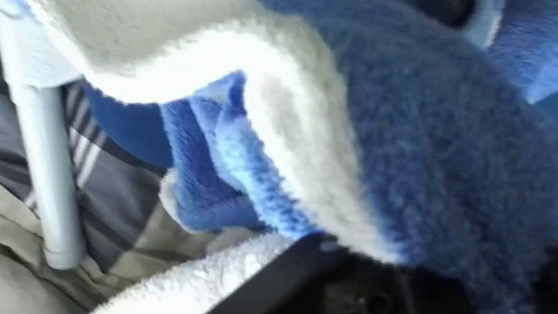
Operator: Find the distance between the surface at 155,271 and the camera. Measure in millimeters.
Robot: ~506 mm
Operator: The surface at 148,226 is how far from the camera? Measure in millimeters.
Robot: ~480 mm
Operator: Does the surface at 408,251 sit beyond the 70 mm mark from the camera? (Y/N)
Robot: Y
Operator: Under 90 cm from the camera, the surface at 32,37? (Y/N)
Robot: Y
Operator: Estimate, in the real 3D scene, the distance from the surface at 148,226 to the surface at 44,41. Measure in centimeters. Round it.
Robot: ~17 cm
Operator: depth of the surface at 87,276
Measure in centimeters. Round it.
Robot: ~51 cm
